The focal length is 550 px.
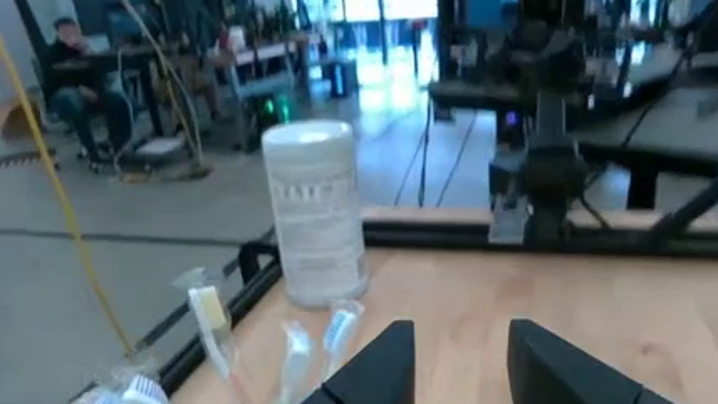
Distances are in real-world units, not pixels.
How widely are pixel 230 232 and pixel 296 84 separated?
2515mm

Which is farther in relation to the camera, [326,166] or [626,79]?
[326,166]

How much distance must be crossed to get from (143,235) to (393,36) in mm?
3070

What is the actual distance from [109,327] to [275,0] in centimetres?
372.7

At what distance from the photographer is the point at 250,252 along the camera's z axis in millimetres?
800

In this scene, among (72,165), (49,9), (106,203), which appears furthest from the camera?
(72,165)

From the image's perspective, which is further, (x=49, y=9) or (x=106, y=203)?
(x=49, y=9)

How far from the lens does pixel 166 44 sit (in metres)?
4.515

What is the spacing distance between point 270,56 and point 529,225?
454.6 centimetres

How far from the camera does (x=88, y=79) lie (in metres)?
4.343

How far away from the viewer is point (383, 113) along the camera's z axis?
524.4 cm

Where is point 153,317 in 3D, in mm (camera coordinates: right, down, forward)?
(-869, 496, 2362)

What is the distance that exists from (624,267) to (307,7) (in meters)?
5.051

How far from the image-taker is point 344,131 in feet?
2.083

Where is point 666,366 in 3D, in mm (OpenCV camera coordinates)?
(299, 159, 491)

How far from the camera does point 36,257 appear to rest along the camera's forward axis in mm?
3114

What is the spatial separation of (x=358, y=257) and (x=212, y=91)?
4302 millimetres

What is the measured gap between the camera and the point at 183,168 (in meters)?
4.416

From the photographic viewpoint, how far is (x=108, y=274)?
2.841m

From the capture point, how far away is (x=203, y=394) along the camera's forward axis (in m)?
0.535

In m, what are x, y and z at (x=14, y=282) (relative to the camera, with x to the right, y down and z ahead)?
(-1.711, 0.408, 2.828)

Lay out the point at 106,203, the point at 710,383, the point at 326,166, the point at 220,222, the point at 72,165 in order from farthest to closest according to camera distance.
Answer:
1. the point at 72,165
2. the point at 106,203
3. the point at 220,222
4. the point at 326,166
5. the point at 710,383

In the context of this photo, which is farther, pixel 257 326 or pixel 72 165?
pixel 72 165
